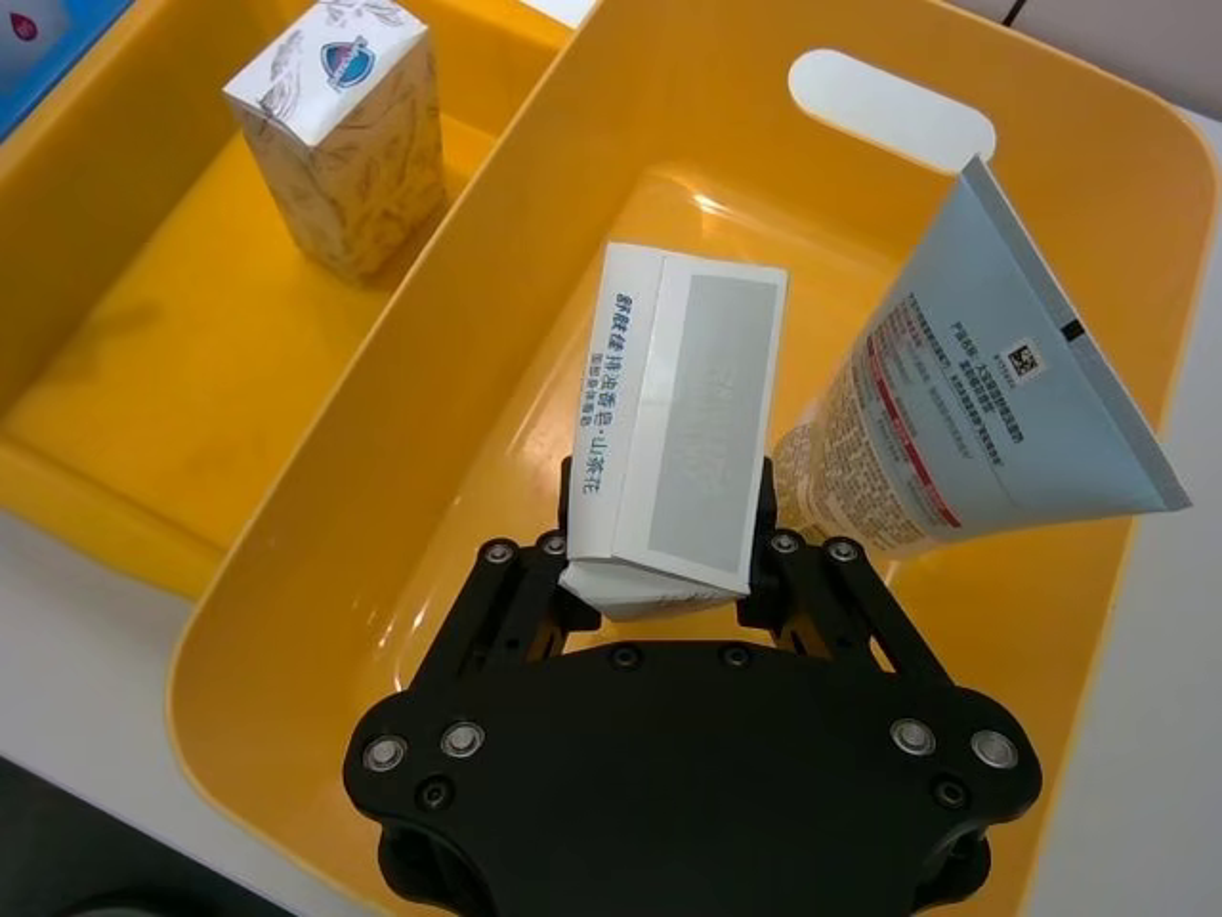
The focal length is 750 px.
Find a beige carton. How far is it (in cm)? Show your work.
Position in the image: (348, 163)
Endpoints: (263, 176), (435, 94)
Span in the image = √((435 − 263)² + (176 − 94)²) = 191 px
Real span ≈ 6.6 cm
Distance = focal length × real span / span in the image = 750 × 6.6 / 191 = 25.9 cm
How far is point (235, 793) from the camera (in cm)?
16.9
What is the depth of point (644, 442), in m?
0.15
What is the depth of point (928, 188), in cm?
29.5
